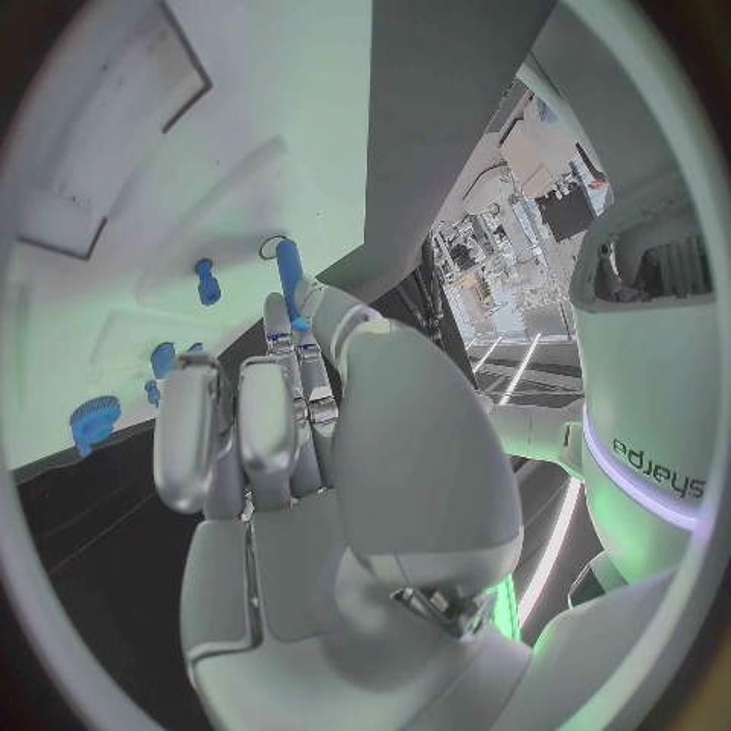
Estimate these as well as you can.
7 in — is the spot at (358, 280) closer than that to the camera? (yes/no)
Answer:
no
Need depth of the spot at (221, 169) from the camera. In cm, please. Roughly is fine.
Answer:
6 cm
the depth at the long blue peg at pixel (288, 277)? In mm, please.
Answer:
127 mm
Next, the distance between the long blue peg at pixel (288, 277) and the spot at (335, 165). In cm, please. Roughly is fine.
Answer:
7 cm
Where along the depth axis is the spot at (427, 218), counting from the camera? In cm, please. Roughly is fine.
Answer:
29 cm
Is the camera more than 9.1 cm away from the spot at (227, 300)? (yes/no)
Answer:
yes
